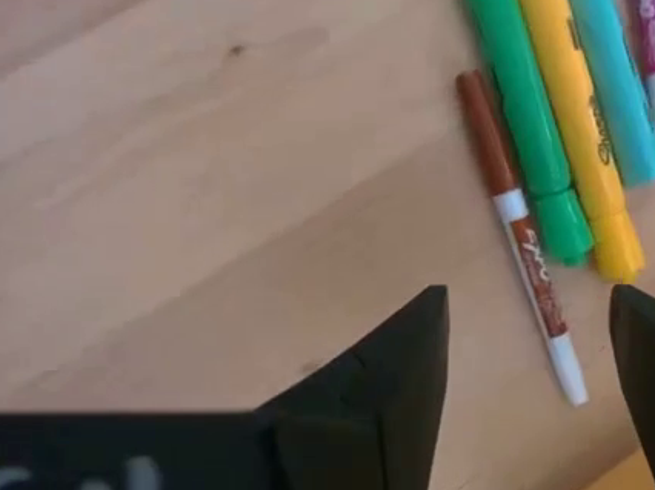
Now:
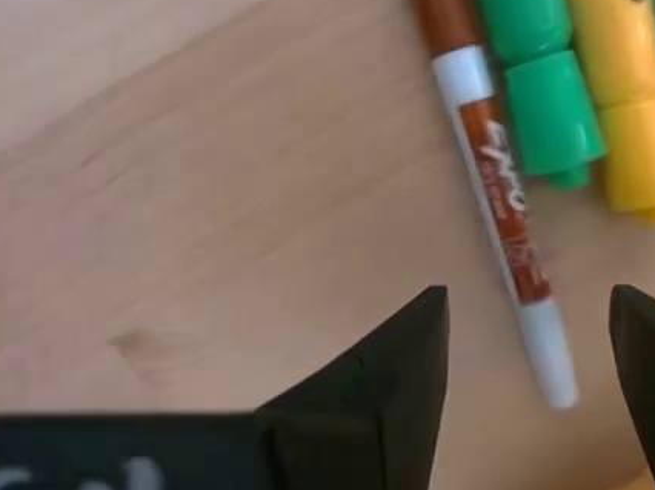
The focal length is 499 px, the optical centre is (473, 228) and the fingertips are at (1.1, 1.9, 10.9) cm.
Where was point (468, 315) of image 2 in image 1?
[515, 346]
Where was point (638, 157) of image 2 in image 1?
[614, 246]
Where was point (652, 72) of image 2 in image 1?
[618, 199]
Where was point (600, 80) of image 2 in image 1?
[589, 205]
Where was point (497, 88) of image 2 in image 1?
[531, 211]
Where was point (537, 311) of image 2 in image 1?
[559, 340]
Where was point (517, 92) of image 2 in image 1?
[542, 213]
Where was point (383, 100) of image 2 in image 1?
[463, 219]
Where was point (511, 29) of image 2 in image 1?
[538, 180]
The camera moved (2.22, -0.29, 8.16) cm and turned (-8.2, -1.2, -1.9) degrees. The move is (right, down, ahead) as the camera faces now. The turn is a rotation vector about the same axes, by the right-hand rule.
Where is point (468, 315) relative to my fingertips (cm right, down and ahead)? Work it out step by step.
In image 1: (515, 346)
Lens distortion: small
Without the rotation = (515, 346) rotated by (8.2, 1.2, 1.9) degrees = (522, 274)
Shift in x = 522 - 468 = 54 px
Pixels from centre = 522 - 473 = 49 px
Depth = (focal length * move right - pixels from centre * move ahead) / shift = (499 * 2.22 - 49 * 8.16) / 54 = (1107.78 - 399.84) / 54 = 707.94 / 54 = 13.1 cm
Right of the camera = (x - centre x) * depth / focal length = (468 - 473) * 13.1 / 499 = -0.1 cm
Down from the camera = (y - centre y) * depth / focal length = (315 - 228) * 13.1 / 499 = 2.3 cm
Offset = (right, down, depth) - fingertips = (-0.1, 2.3, 13.1) - (1.1, 1.9, 10.9) = (-1.2, 0.4, 2.2) cm
Would closing now pinch that exact spot? no
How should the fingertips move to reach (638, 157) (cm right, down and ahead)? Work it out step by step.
In image 1: (614, 246)
Lens distortion: small
Without the rotation = (614, 246) rotated by (8.2, 1.2, 1.9) degrees = (627, 179)
Shift in y = 179 - 157 = 22 px
Pixels from centre = 179 - 228 = -49 px
Depth = (focal length * move down - pixels from centre * move ahead) / shift = (499 * (-0.29) - (-49) * 8.16) / 22 = (-144.71 - (-399.84)) / 22 = 255.13 / 22 = 11.6 cm
Right of the camera = (x - centre x) * depth / focal length = (638 - 473) * 11.6 / 499 = 3.8 cm
Down from the camera = (y - centre y) * depth / focal length = (157 - 228) * 11.6 / 499 = -1.7 cm
Offset = (right, down, depth) - fingertips = (3.8, -1.7, 11.6) - (1.1, 1.9, 10.9) = (2.7, -3.6, 0.7) cm
Would closing now pinch that exact spot? no
